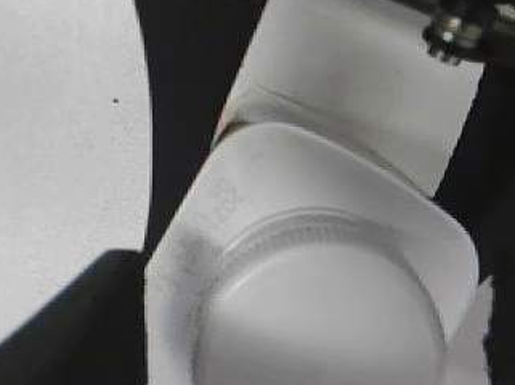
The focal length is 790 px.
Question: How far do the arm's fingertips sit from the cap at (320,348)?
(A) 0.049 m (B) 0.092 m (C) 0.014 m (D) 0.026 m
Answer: C

